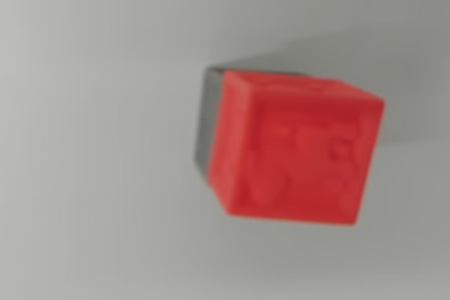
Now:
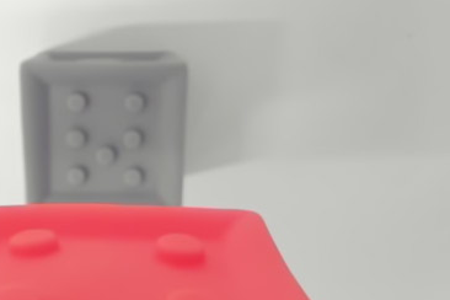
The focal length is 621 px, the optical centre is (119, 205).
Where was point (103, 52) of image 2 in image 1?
[252, 70]
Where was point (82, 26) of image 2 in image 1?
[240, 50]
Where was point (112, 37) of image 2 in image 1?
[260, 59]
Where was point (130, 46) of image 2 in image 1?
[273, 67]
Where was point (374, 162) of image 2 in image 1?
[436, 163]
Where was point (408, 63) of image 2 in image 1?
out of view
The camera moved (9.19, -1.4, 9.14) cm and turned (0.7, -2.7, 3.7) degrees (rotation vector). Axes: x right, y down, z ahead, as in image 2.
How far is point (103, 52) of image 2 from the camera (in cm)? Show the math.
Same point in image 1: (252, 70)
Lens distortion: small
Corrected for the turn = (252, 70) rotated by (-0.7, 2.7, -3.7) degrees = (274, 67)
Disparity in x = 274 - 103 = 171 px
Pixels from centre = 274 - 119 = 155 px
Depth = (focal length * move right - pixels from centre * move ahead) / disparity = (621 * 9.19 - 155 * 9.14) / 171 = (5706.99 - 1416.7) / 171 = 4290.29 / 171 = 25.1 cm
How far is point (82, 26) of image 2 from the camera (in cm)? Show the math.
Same point in image 1: (240, 50)
Lens distortion: small
Corrected for the turn = (240, 50) rotated by (-0.7, 2.7, -3.7) degrees = (260, 48)
Disparity in x = 260 - 82 = 178 px
Pixels from centre = 260 - 119 = 141 px
Depth = (focal length * move right - pixels from centre * move ahead) / disparity = (621 * 9.19 - 141 * 9.14) / 178 = (5706.99 - 1288.74) / 178 = 4418.25 / 178 = 24.8 cm
